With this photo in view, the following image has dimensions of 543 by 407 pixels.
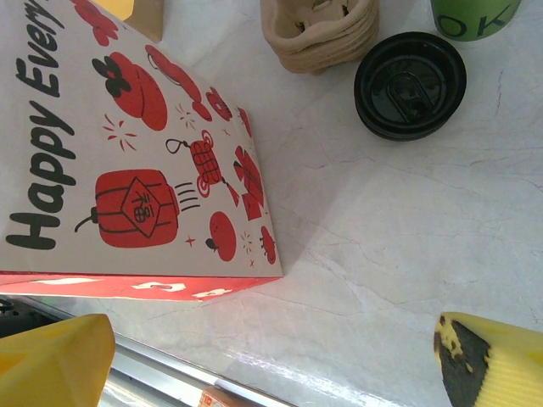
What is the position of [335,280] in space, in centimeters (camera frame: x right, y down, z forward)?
(6.6, 7.3, 32.2)

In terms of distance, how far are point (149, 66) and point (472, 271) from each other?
0.987 feet

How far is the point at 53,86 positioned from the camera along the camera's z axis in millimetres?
155

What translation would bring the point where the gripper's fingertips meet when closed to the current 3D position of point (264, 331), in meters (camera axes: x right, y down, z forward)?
(-0.005, 0.097, 0.251)

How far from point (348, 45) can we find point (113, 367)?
0.464m

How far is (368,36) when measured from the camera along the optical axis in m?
0.305

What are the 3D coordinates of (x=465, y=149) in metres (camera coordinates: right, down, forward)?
(0.176, -0.049, 0.295)

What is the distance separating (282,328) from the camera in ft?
1.102

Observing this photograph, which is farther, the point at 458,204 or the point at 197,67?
the point at 197,67

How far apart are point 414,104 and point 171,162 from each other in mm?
220

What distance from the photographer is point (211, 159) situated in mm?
275

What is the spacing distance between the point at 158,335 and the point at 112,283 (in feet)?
0.854

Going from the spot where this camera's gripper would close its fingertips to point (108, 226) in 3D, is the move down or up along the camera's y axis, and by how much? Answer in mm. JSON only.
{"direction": "up", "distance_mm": 24}

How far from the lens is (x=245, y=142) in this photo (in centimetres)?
36.3

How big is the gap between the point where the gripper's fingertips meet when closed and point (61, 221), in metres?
0.105

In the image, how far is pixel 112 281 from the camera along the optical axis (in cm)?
17.2

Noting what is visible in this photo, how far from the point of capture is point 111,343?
0.094 meters

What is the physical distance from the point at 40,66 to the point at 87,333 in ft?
0.440

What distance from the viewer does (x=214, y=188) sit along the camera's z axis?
0.264 m

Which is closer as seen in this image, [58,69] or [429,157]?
[58,69]

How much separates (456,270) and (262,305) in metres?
0.187

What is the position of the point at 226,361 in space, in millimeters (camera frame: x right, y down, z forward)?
(-44, 168, 356)

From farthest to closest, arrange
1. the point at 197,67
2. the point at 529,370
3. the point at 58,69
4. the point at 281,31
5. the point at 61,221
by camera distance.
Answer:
1. the point at 197,67
2. the point at 281,31
3. the point at 58,69
4. the point at 61,221
5. the point at 529,370

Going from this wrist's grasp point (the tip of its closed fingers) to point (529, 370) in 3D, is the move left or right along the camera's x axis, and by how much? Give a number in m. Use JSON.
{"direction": "right", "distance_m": 0.046}

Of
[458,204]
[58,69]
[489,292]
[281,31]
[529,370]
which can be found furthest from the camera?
[281,31]

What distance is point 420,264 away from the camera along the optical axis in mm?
292
